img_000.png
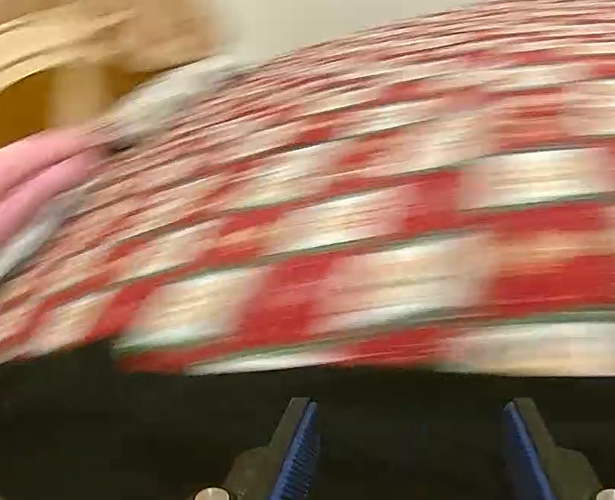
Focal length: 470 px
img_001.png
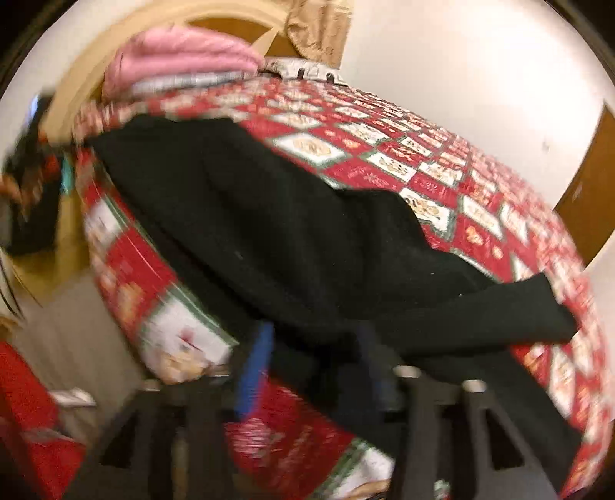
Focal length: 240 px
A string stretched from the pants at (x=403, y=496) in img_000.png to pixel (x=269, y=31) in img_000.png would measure 2412 mm.
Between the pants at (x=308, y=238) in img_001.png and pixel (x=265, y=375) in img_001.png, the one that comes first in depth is pixel (x=265, y=375) in img_001.png.
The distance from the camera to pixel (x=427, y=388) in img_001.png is 65 mm.
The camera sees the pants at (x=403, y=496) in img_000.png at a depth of 168 mm.
